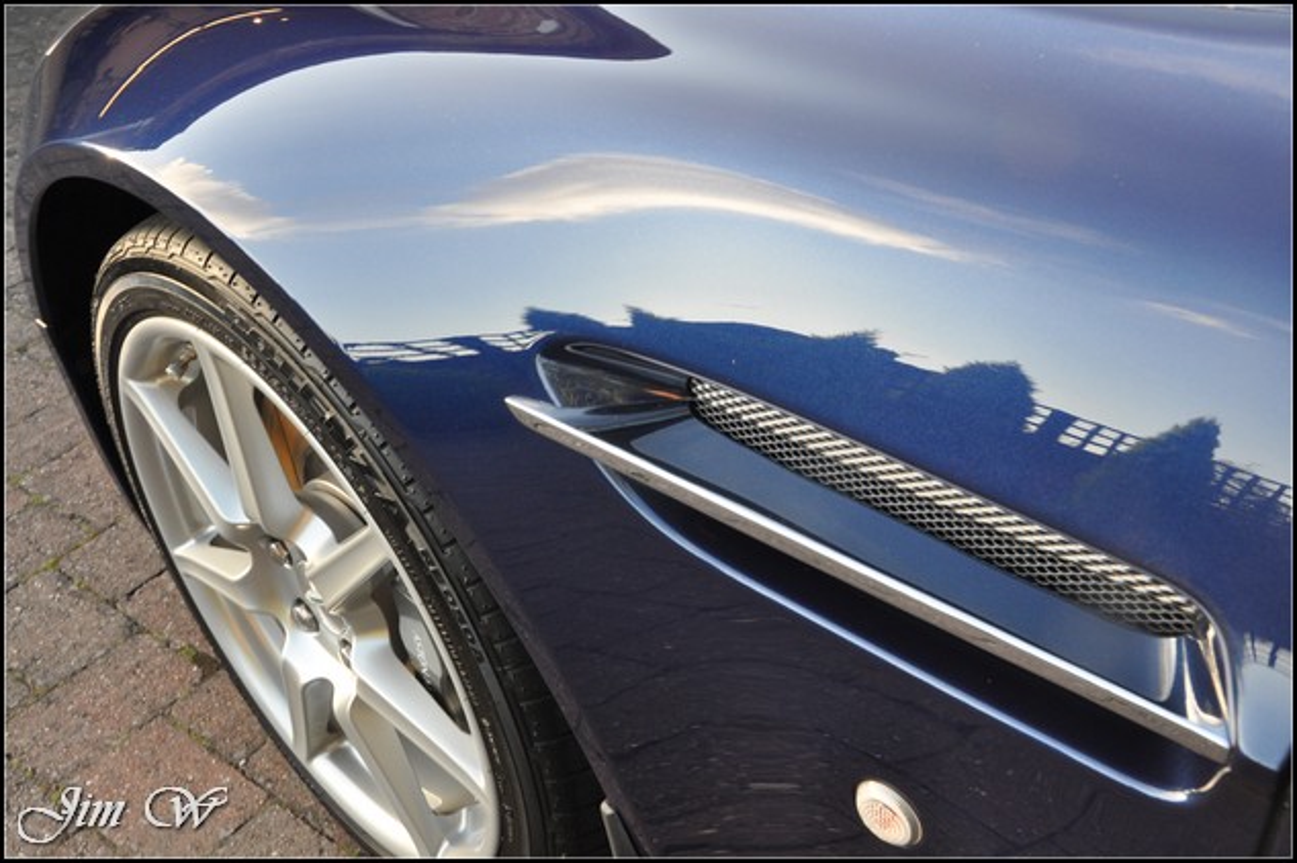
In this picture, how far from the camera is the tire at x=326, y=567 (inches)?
57.7 inches
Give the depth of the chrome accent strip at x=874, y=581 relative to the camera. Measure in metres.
1.076 metres
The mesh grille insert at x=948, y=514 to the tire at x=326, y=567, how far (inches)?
22.3 inches
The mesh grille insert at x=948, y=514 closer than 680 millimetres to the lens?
no
